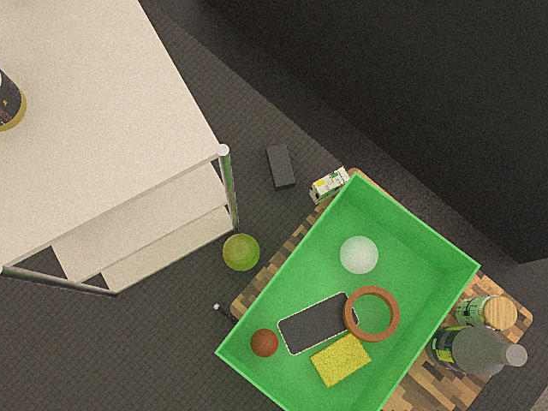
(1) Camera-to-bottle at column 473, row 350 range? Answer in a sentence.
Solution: As far as I can tell, the bottle at column 473, row 350 is 86.9 cm from the camera.
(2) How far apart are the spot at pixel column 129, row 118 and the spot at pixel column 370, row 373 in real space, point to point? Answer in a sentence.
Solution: Measured in 3D, the distance from the spot at pixel column 129, row 118 to the spot at pixel column 370, row 373 is 69.0 cm.
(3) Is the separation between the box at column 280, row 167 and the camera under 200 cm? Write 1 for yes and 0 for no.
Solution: 1
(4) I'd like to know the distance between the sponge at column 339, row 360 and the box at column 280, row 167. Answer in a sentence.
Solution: A string stretched from the sponge at column 339, row 360 to the box at column 280, row 167 would measure 37.7 cm.
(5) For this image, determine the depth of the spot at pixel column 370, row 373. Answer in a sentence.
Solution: From the lens, the spot at pixel column 370, row 373 is about 105.8 cm away.
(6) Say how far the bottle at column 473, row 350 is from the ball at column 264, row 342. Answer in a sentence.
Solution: The segment joining the bottle at column 473, row 350 and the ball at column 264, row 342 has a length of 35.5 cm.
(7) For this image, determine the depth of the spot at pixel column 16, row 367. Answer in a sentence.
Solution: The spot at pixel column 16, row 367 appears at a camera distance of 104.3 cm.
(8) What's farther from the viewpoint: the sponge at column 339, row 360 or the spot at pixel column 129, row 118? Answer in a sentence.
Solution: For the sponge at column 339, row 360 versus the spot at pixel column 129, row 118, the deeper object is the sponge at column 339, row 360.
